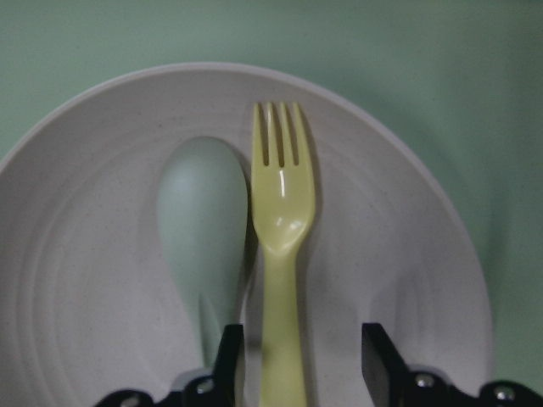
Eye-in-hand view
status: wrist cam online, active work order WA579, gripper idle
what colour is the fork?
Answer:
Pale yellow
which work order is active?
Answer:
WA579
For the surface at 86,310 and the surface at 132,77, which is farther from the camera?
Answer:
surface at 86,310
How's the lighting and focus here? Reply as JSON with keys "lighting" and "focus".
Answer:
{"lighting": "dim", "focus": "slightly soft"}
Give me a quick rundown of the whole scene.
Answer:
Looking down at a round, light-coloured plate on a green surface, with a fork and a spoon lying side by side on it. The dark gripper fingers come in from the bottom edge, either side of the fork's handle.
What's the distance to the surface at 64,377 from the camera position? Use centimeters.
Answer:
16.9
How far does the camera sit from the fork at 279,212? Use centimeters.
Answer:
15.4
